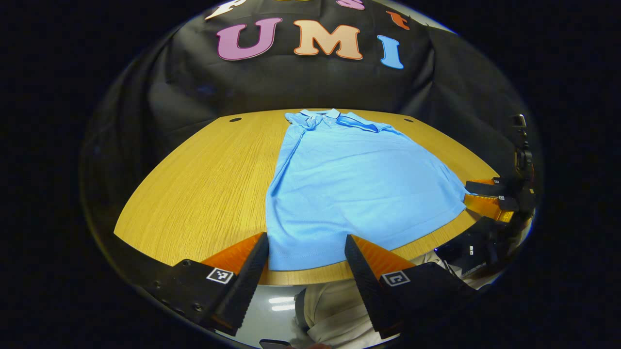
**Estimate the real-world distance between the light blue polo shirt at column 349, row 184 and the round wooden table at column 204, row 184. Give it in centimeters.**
24.4cm

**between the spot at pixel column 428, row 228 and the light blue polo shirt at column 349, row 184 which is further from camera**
The light blue polo shirt at column 349, row 184

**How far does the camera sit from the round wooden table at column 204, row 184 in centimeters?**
22.5cm

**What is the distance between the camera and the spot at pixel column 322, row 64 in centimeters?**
53.4cm

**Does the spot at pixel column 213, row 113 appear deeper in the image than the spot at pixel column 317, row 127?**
Yes

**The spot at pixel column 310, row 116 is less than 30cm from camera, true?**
No

